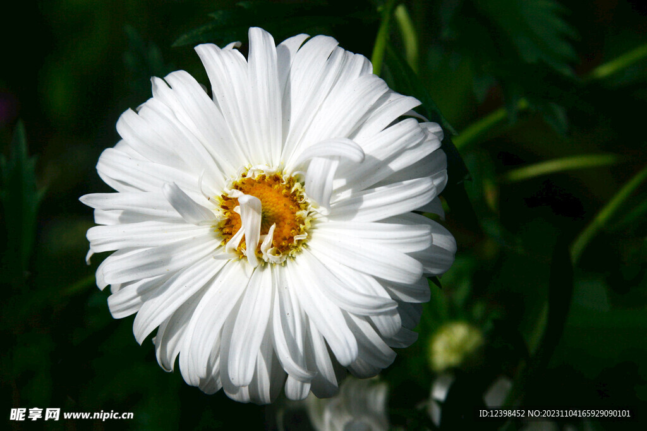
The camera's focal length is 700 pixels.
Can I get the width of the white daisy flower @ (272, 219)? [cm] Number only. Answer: 8
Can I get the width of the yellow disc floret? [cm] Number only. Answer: 2
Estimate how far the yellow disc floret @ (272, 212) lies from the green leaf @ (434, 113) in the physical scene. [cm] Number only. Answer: 4
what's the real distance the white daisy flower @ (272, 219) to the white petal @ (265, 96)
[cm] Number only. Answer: 3
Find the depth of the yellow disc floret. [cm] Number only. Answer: 16
